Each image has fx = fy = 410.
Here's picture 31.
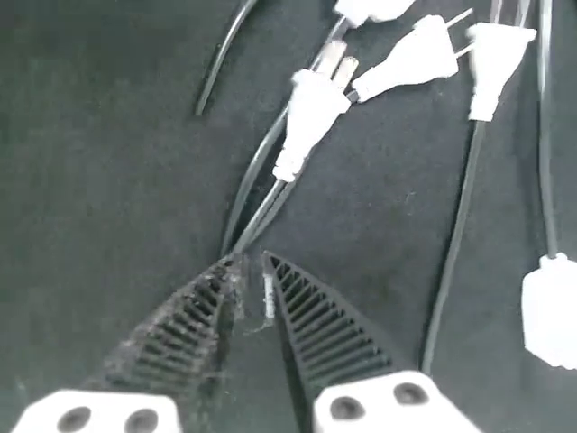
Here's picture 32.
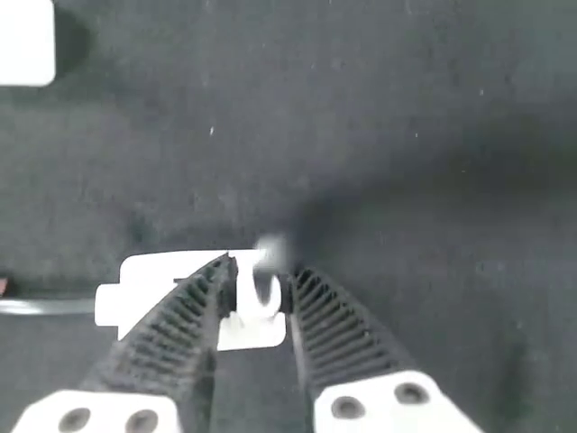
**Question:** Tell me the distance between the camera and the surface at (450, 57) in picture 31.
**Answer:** Close to 0.168 m.

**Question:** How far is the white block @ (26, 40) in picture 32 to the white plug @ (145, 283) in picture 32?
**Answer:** The distance is about 0.083 m.

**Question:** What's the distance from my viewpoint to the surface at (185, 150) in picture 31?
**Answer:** That's 0.156 m.

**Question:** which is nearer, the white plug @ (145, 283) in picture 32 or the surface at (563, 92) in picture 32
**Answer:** The white plug @ (145, 283) in picture 32 sits closer.

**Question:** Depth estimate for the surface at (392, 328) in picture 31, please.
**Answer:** It's roughly 0.200 m from the lens.

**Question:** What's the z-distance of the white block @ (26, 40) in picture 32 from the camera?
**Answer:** The depth is 0.127 m.

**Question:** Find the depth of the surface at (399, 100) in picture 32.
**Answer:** About 0.145 m from the camera.

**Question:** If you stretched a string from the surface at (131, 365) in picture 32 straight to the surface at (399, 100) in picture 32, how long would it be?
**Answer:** I'd say 0.118 m.

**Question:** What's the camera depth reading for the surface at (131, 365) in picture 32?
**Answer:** 0.083 m or so.

